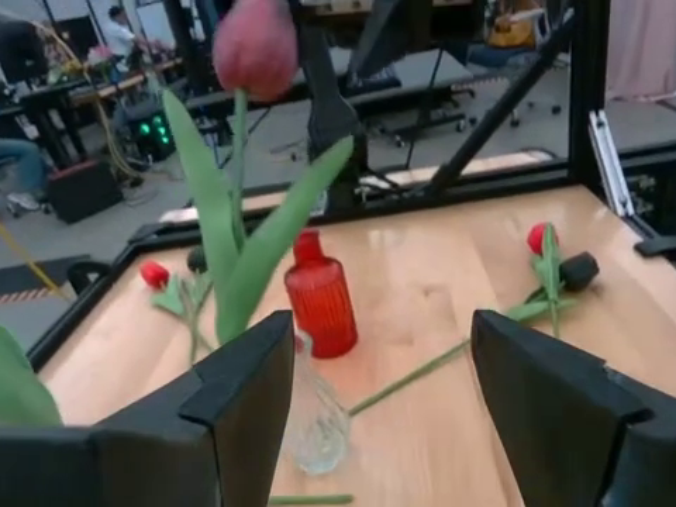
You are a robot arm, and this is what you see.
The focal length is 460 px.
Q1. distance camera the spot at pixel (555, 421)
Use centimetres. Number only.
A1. 7.2

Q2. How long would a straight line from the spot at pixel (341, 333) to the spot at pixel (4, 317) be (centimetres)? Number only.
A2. 281.7

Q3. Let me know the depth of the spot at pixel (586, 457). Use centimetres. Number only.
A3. 6.4

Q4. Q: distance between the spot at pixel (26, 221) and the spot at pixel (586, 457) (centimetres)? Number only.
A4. 482.4

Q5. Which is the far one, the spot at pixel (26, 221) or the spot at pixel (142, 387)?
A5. spot at pixel (26, 221)

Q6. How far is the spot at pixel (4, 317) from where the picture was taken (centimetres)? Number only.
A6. 254.0

